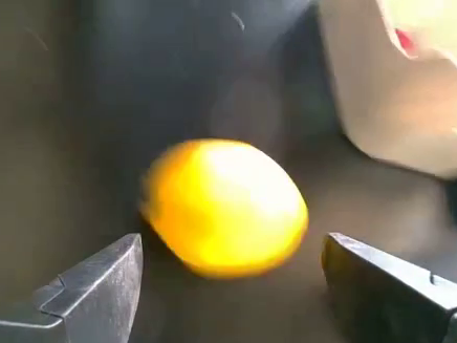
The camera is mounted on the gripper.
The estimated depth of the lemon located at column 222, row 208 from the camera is four inches.
